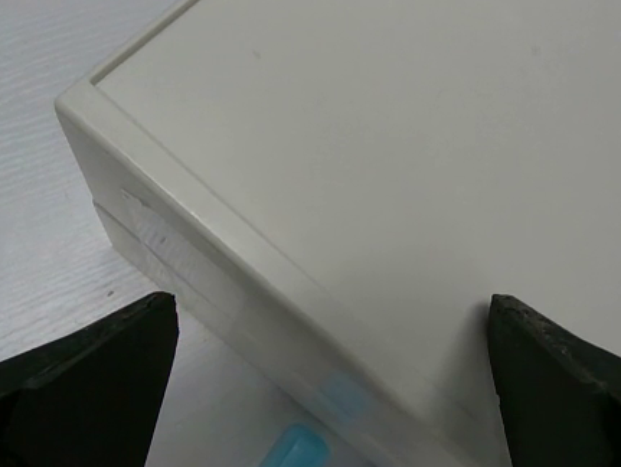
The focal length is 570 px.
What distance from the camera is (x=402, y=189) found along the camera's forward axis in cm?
15.4

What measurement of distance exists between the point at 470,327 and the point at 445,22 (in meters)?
0.092

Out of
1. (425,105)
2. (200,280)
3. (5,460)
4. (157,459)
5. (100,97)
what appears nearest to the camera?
(5,460)

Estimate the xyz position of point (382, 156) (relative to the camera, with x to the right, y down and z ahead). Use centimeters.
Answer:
(2.0, -2.1, 15.5)

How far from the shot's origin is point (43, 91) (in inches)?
11.42

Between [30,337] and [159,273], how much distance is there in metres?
0.073

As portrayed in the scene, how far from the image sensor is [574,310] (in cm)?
15.7

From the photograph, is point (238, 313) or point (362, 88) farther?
point (238, 313)

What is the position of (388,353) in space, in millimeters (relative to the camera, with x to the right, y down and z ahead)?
(20, 31, 142)

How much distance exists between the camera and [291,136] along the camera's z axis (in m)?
0.150

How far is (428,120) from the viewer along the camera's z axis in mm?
161

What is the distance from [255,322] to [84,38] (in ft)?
0.657

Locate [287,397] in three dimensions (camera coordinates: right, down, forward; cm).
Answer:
(-1.1, 8.2, 28.3)

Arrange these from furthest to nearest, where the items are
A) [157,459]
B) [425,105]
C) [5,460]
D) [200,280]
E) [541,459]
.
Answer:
1. [157,459]
2. [200,280]
3. [425,105]
4. [541,459]
5. [5,460]

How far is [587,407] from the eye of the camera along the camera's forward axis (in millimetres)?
81

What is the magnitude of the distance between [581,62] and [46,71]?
0.249 meters

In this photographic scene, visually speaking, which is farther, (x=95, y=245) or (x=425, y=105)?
(x=95, y=245)

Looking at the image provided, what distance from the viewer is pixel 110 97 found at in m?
0.142

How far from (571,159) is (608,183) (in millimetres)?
15

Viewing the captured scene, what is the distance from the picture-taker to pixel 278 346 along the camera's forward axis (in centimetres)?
19.3

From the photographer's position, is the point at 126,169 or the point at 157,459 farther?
the point at 157,459

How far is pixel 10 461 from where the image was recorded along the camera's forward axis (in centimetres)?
8.1

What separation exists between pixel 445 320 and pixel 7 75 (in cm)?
25.2
